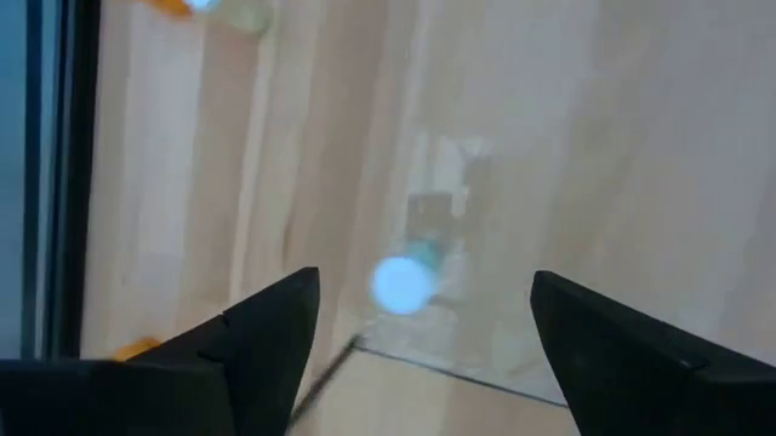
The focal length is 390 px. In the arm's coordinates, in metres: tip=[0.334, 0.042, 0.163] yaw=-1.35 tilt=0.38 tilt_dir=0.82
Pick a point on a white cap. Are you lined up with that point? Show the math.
White cap: at (403, 277)
Where the gripper would land: (456, 246)
Offset right in the picture ≈ -0.019 m
Offset up in the picture ≈ -0.009 m
Picture right, in the arm's axes = (cos(yaw), sin(yaw)) = (cos(-1.35), sin(-1.35)) = (0.219, -0.976)
Picture up, in the arm's axes = (-sin(yaw), cos(yaw)) = (0.976, 0.219)
Move = offset right * picture right + offset up * picture up = -0.019 * (0.219, -0.976) + (-0.009) * (0.976, 0.219) = (-0.013, 0.017) m
New position = tip + move = (0.334, 0.042) + (-0.013, 0.017) = (0.321, 0.059) m
Distance to move = sqrt((-0.013)^2 + 0.017^2) = 0.021 m
Lined up (within 0.02 m)? 0.021 >= 0.02, so no
